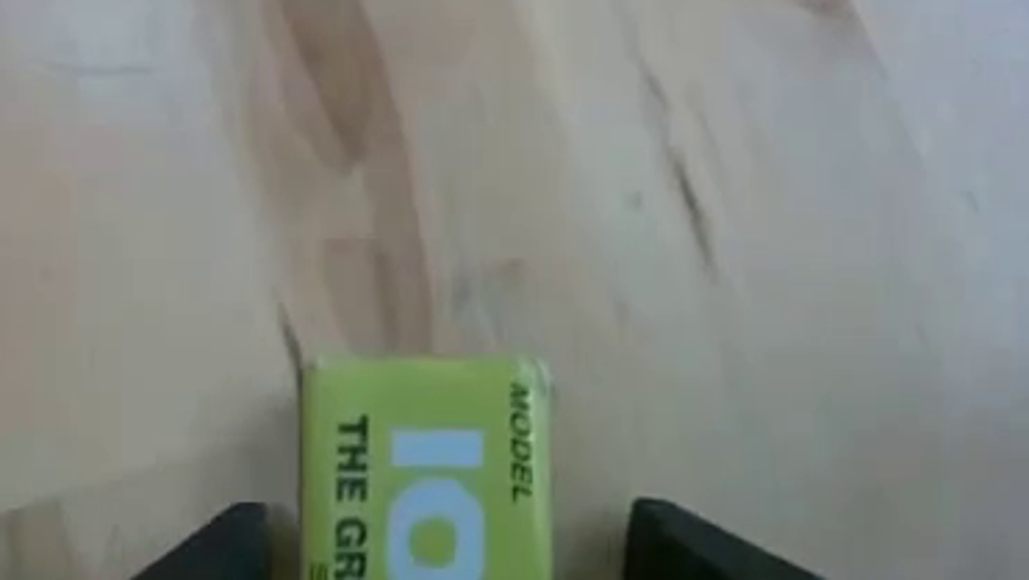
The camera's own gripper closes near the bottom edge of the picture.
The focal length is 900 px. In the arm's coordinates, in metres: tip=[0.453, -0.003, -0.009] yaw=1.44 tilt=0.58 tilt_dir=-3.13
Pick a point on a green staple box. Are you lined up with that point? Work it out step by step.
Green staple box: pixel (428, 559)
Spot straight below the gripper: (471, 554)
Error right in the image: about -0.005 m
Error up in the image: about -0.001 m
Image right, in the arm's axes = (cos(yaw), sin(yaw)) = (cos(1.44), sin(1.44)) = (0.130, 0.991)
Image up, in the arm's axes = (-sin(yaw), cos(yaw)) = (-0.991, 0.130)
Move = error right * image right + error up * image up = -0.005 * (0.130, 0.991) + (-0.001) * (-0.991, 0.130) = (0.000, -0.005) m
Target = tip + move = (0.453, -0.003) + (0.000, -0.005) = (0.453, -0.008) m
Length of the move = sqrt(0.000^2 + (-0.005)^2) = 0.005 m
Lined up (within 0.02 m)? 0.005 < 0.02, so yes
